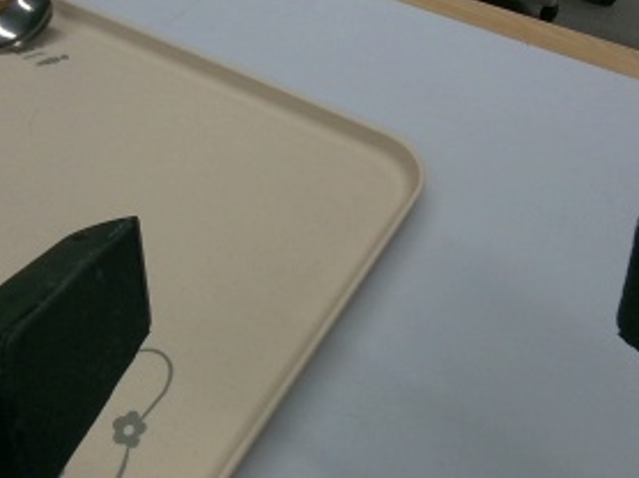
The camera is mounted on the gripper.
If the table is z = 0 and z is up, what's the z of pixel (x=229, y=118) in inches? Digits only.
0.0
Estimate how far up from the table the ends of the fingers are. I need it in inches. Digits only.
4.0
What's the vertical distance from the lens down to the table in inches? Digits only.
7.4
